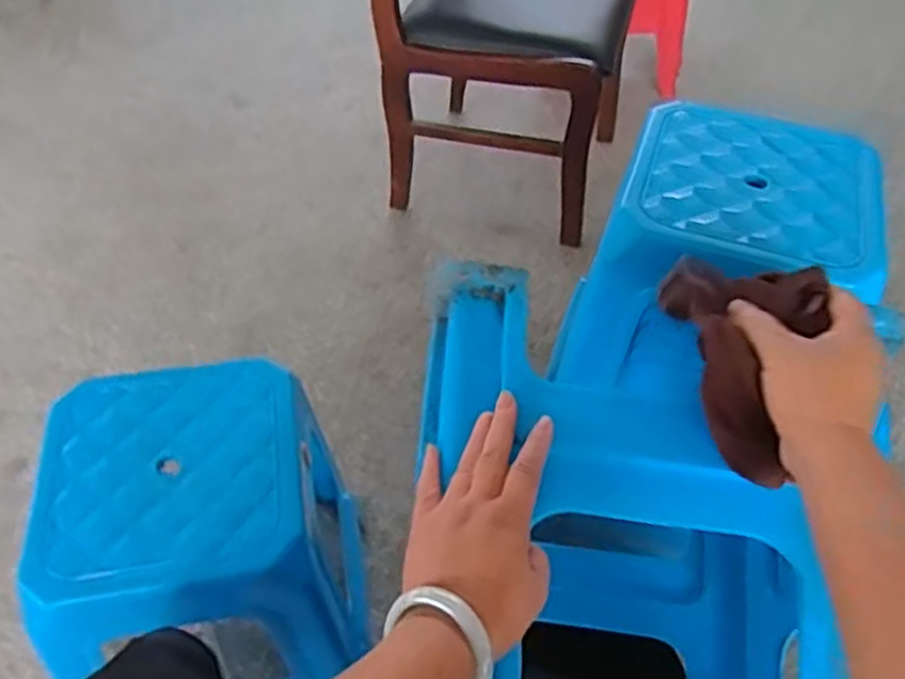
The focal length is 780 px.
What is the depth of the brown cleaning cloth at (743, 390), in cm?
52.1
